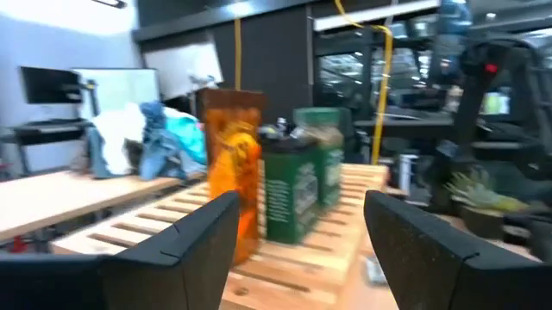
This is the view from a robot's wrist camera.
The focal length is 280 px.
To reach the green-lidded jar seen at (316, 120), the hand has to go right.
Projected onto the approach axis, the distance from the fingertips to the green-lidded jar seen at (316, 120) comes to 7.3 inches.
